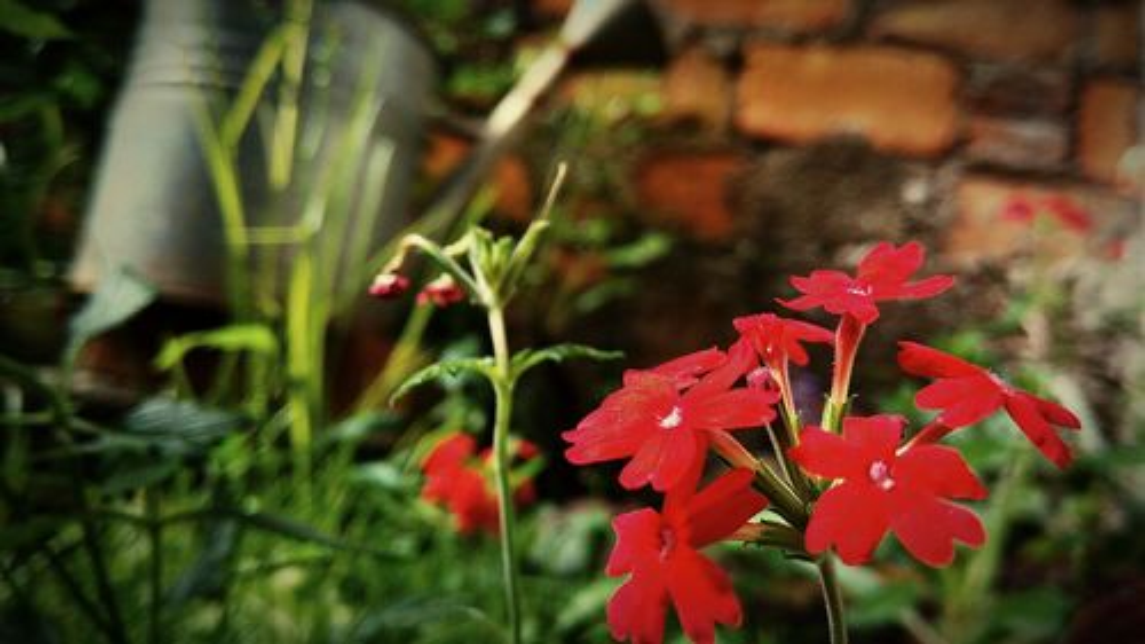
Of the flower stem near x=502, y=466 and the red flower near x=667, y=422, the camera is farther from the flower stem.
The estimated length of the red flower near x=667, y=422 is 2.2 cm.
